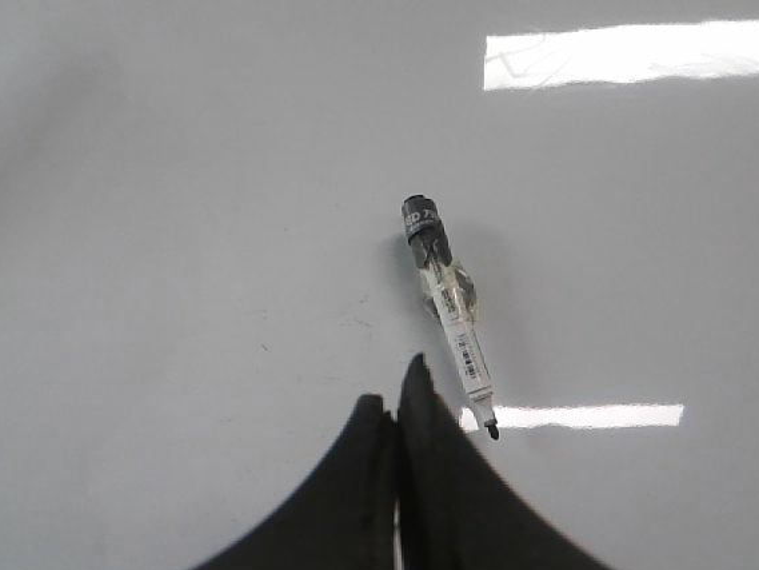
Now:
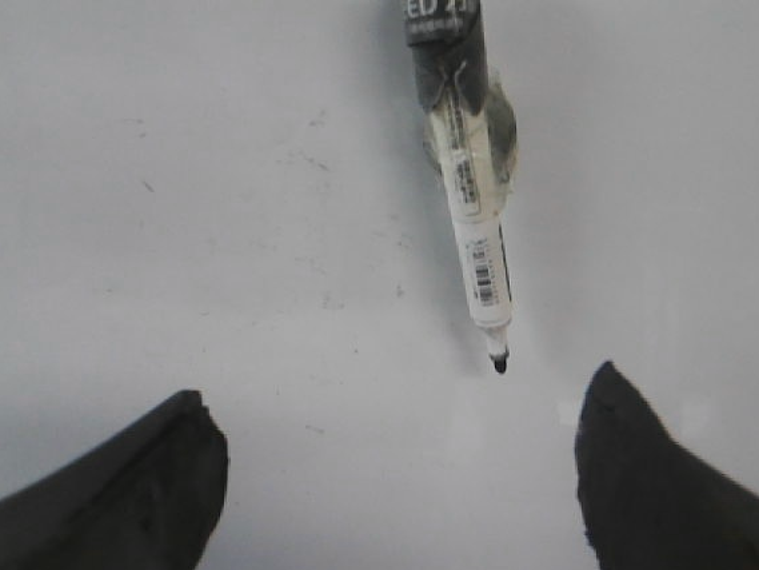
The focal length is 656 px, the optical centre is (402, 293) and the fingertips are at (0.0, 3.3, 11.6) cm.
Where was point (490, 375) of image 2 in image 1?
[488, 442]
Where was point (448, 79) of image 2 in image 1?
[430, 247]
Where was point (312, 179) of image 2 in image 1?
[362, 333]
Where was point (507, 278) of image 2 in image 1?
[484, 363]
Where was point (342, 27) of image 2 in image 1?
[375, 253]
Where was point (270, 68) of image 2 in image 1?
[336, 275]
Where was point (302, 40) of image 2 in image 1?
[354, 260]
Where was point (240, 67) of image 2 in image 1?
[321, 276]
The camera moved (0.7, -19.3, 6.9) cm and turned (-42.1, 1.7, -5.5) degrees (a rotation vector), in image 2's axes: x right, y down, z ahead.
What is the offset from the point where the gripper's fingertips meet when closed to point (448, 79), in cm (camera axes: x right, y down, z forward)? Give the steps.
Match in image 1: (430, 247)
Lens distortion: small
Without the rotation = (430, 247) rotated by (42.1, -1.7, 5.5) degrees = (455, -383)
Disparity in y = -383 − 79 = -462 px
Pixels from centre = -383 − 293 = -676 px
Depth = (focal length × move down − pixels from centre × move ahead) / disparity = (656 × (-19.3) − (-676) × 6.9) / (-462) = (-12660.8 − (-4664.4)) / (-462) = -7996.4 / (-462) = 17.3 cm
Right of the camera = (x − centre x) × depth / focal length = (448 − 402) × 17.3 / 656 = 1.2 cm
Down from the camera = (y − centre y) × depth / focal length = (79 − 293) × 17.3 / 656 = -5.6 cm
Offset = (right, down, depth) − fingertips = (1.2, -5.6, 17.3) − (0.0, 3.3, 11.6) = (1.2, -8.9, 5.7) cm
Between the fingers? no
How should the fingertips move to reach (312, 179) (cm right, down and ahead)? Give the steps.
Match in image 1: (362, 333)
Lens distortion: small
Without the rotation = (362, 333) rotated by (42.1, -1.7, 5.5) degrees = (351, -238)
Disparity in y = -238 − 179 = -417 px
Pixels from centre = -238 − 293 = -531 px
Depth = (focal length × move down − pixels from centre × move ahead) / disparity = (656 × (-19.3) − (-531) × 6.9) / (-417) = (-12660.8 − (-3663.9)) / (-417) = -8996.9 / (-417) = 21.6 cm
Right of the camera = (x − centre x) × depth / focal length = (312 − 402) × 21.6 / 656 = -3.0 cm
Down from the camera = (y − centre y) × depth / focal length = (179 − 293) × 21.6 / 656 = -3.8 cm
Offset = (right, down, depth) − fingertips = (-3.0, -3.8, 21.6) − (0.0, 3.3, 11.6) = (-3.0, -7.1, 10.0) cm
Between the fingers? no
